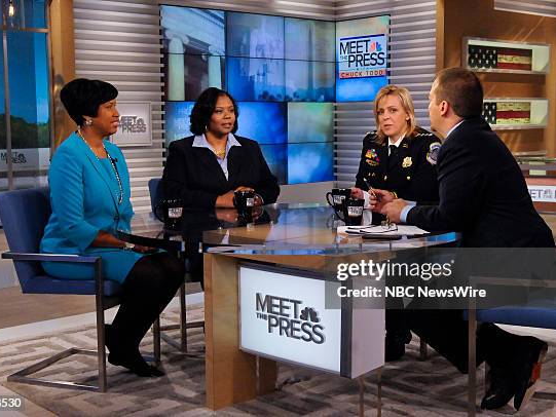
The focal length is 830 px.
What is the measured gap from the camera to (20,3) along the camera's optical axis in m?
7.76

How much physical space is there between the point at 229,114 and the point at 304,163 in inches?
237

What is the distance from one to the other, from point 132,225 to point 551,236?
1.68 meters

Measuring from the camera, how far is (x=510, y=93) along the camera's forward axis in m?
9.62

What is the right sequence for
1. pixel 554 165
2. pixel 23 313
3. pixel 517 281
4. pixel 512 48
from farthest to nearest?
pixel 512 48
pixel 554 165
pixel 23 313
pixel 517 281

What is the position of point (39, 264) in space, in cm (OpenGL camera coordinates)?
(-104, -24, -361)

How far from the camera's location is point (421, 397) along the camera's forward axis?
11.0 ft

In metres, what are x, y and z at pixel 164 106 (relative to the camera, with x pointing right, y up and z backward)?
(-1.17, 1.06, -8.56)

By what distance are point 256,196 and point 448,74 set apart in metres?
1.29

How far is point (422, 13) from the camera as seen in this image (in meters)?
9.18

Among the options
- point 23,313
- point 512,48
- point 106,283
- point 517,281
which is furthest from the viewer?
point 512,48

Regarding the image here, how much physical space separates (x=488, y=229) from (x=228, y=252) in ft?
3.06

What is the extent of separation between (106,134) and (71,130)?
13.5 ft

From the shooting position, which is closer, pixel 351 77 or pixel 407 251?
pixel 407 251

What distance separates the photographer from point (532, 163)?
7.23 metres

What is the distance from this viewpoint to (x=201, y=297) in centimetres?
547

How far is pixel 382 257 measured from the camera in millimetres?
3112

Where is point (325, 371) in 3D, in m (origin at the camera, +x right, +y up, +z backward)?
(0.17, -0.58, -2.94)

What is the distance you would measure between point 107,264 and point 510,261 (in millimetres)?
1641

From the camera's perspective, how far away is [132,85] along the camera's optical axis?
819 centimetres

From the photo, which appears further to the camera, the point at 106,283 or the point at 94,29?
the point at 94,29

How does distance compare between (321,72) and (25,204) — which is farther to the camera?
(321,72)

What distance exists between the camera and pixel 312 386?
350 centimetres
